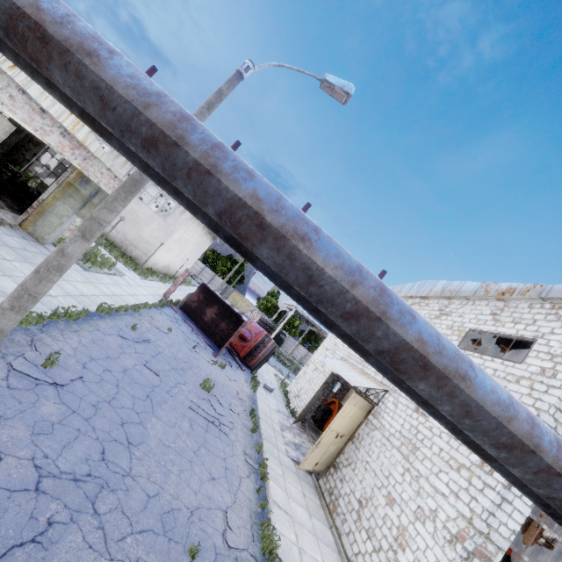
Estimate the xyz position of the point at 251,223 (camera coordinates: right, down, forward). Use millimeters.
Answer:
(-244, -478, 2334)

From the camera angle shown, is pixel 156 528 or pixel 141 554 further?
pixel 156 528

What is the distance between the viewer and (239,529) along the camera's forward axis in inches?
269

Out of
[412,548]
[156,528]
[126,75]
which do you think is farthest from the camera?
[412,548]

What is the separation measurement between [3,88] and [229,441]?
1412 centimetres

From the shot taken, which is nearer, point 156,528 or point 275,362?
point 156,528

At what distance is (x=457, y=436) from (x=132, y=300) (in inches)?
661

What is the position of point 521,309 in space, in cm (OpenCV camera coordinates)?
(901, 107, 1054)

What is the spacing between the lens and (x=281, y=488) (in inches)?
396

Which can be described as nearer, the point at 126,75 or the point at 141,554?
the point at 126,75

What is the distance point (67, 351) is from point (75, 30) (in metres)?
8.34

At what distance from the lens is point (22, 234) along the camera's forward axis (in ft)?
43.1

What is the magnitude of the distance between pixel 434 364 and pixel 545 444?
51.4 inches

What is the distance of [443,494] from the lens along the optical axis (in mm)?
8258

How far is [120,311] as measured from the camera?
13258mm

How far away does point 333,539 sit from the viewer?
31.5ft

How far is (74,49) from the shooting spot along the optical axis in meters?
2.19

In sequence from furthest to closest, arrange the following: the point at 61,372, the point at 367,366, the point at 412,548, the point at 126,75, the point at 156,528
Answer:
the point at 367,366 → the point at 412,548 → the point at 61,372 → the point at 156,528 → the point at 126,75

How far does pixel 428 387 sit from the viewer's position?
8.29ft

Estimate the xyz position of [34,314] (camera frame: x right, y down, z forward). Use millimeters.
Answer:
(-7369, 1011, 8406)

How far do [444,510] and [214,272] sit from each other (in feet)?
190

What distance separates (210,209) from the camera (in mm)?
2428

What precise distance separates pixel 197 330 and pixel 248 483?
530 inches
